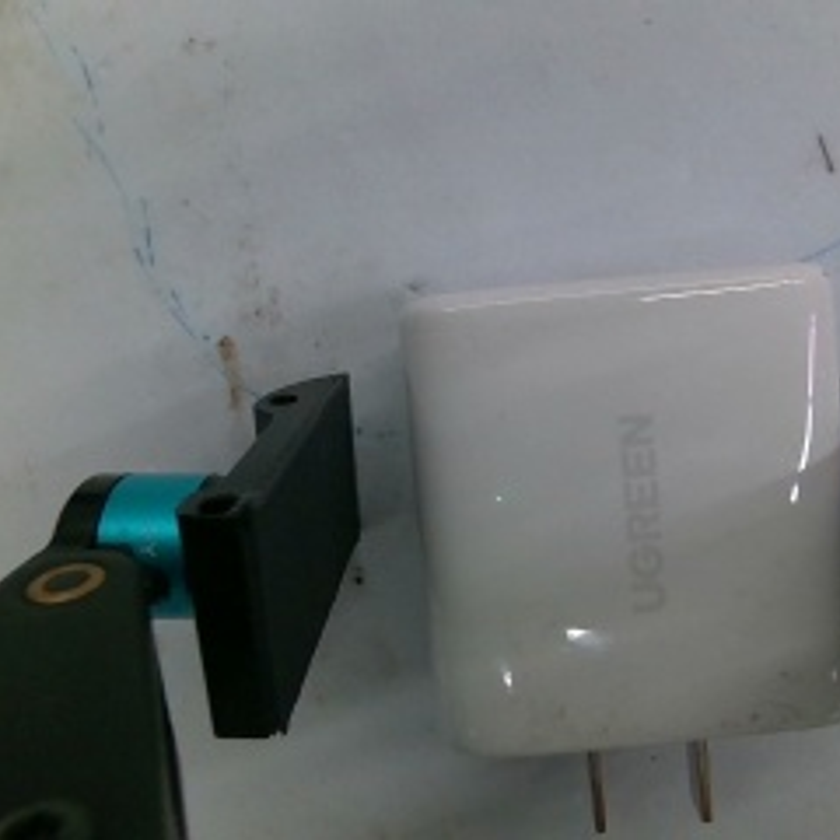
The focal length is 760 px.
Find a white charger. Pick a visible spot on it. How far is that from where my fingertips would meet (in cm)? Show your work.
Where the fingertips would meet: at (576, 470), depth ≈ 11.4 cm
White charger: at (628, 400), depth ≈ 7.8 cm
Ahead = object depth - fingertip depth = 7.8 - 11.4 = -3.6 cm
Right of the fingertips ≈ 0.2 cm
Down from the fingertips ≈ -0.9 cm
Total distance = sqrt(ahead^2 + right^2 + down^2) = sqrt((-3.6)^2 + 0.2^2 + (-0.9)^2) = 3.7 cm
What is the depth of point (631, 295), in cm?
7.7
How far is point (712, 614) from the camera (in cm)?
7.8
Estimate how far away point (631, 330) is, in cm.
7.7
